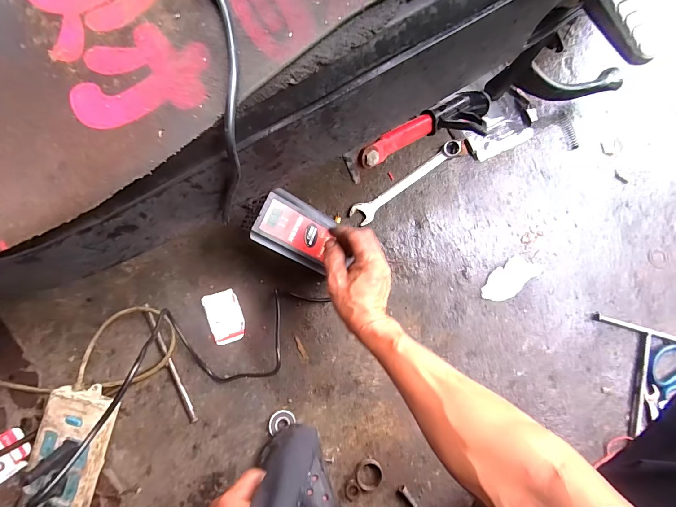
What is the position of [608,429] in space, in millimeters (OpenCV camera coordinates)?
(441, 287, 549)

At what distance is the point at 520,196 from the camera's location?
61.7 centimetres

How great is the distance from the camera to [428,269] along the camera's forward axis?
0.585 m

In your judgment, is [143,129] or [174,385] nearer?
[143,129]

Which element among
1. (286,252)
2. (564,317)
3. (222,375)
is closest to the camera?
(286,252)

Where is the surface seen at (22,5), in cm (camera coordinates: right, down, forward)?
(-19.9, -15.7, 21.3)

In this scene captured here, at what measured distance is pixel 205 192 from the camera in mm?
262

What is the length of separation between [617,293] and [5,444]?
0.990 m

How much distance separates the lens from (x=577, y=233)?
0.606 m

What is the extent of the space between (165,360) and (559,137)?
2.584 feet

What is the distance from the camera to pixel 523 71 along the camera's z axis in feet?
1.853

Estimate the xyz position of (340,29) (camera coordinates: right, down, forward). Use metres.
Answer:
(0.002, -0.141, 0.212)

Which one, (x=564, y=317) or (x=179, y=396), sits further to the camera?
(x=564, y=317)

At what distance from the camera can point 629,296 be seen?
23.33 inches

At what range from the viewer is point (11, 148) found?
205mm

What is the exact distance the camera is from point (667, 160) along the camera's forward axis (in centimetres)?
63.4

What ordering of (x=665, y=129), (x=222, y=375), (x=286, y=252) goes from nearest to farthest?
(x=286, y=252) → (x=222, y=375) → (x=665, y=129)

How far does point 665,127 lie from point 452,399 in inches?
28.92

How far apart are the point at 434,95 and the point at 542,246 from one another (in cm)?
42.5

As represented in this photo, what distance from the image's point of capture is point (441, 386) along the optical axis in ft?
1.036

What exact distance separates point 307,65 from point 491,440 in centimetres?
31.0

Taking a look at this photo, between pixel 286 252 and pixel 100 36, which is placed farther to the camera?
pixel 286 252

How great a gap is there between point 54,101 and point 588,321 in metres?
0.748
